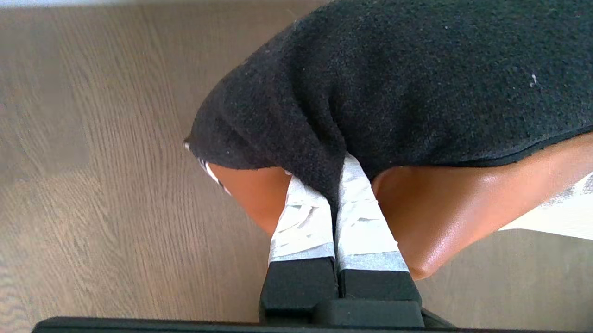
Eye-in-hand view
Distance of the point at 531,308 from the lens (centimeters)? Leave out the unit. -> 93.5
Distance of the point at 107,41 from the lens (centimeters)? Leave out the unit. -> 40.1
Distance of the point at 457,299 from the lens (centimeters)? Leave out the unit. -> 78.2
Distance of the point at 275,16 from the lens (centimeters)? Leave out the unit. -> 48.5
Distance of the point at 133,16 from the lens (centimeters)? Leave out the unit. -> 40.8
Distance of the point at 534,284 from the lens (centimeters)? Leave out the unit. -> 92.3
